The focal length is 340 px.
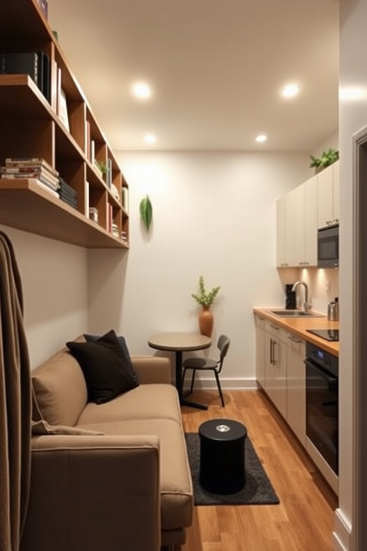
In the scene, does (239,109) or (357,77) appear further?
(239,109)

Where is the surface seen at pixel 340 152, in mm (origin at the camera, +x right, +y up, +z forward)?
(855, 673, 1843)

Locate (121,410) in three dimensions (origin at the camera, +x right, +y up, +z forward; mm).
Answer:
(-421, -924, 2307)

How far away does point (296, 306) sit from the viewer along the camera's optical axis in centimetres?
420

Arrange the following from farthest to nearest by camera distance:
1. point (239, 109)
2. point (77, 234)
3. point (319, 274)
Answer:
point (319, 274)
point (239, 109)
point (77, 234)

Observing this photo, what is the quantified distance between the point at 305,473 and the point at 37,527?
1.89 metres

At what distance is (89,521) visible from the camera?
135 centimetres

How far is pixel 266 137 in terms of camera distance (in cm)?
378

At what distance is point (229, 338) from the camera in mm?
4145

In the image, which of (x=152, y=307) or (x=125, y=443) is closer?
(x=125, y=443)

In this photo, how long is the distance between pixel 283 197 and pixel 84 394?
3.06m

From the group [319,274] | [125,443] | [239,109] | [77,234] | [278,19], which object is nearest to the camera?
[125,443]

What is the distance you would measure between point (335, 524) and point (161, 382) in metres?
1.59

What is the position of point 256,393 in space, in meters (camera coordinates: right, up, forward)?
(0.88, -1.43, 4.09)

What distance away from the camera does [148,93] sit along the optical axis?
282 cm

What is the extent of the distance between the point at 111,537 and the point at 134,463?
0.31 meters

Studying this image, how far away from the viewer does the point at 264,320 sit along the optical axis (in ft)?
12.4

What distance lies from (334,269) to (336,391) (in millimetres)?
1716

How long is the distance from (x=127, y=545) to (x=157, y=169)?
372 centimetres

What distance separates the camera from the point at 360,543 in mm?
1604

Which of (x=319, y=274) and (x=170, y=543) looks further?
(x=319, y=274)

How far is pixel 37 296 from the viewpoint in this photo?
2398 mm

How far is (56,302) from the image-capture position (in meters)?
2.88
